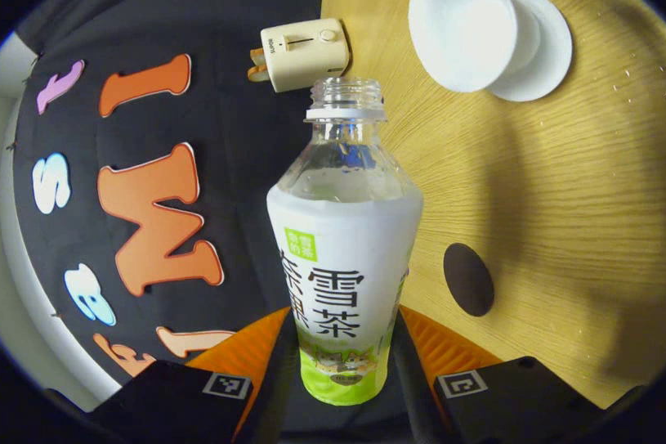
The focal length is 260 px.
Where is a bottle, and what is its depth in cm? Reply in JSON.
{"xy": [343, 201], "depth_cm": 7.8}
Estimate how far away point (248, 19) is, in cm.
49.6
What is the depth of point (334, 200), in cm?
7.8
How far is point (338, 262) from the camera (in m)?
0.08
